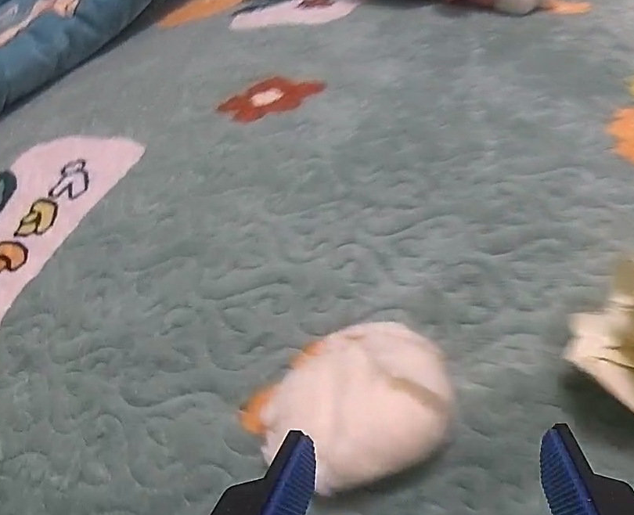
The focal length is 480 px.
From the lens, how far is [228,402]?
0.214 m

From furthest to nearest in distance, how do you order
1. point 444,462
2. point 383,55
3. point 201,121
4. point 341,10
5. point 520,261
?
point 341,10 > point 383,55 > point 201,121 > point 520,261 > point 444,462

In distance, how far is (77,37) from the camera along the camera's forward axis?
20.56 inches

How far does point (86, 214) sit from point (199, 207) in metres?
0.092

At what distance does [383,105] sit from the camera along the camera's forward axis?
0.361 m

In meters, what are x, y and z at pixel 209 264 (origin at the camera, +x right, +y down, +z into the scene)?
(-0.062, 0.003, 0.273)

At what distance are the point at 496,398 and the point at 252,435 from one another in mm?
109

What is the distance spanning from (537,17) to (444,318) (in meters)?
0.428

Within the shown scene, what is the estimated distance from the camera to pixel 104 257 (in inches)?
11.38

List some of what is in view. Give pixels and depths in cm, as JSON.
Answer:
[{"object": "green flowered bedspread", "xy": [426, 180], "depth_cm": 29.4}, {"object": "white wad", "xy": [371, 401], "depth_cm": 17.6}]

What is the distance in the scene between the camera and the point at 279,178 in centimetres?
31.6

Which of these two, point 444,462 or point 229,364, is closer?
point 444,462

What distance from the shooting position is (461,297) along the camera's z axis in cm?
23.2

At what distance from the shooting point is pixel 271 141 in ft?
1.136

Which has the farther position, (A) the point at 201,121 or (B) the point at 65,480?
(A) the point at 201,121

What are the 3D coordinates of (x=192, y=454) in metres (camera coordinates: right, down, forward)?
(-0.059, 0.084, 0.198)

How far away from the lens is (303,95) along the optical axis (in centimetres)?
38.7

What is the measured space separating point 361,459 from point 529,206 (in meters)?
0.182
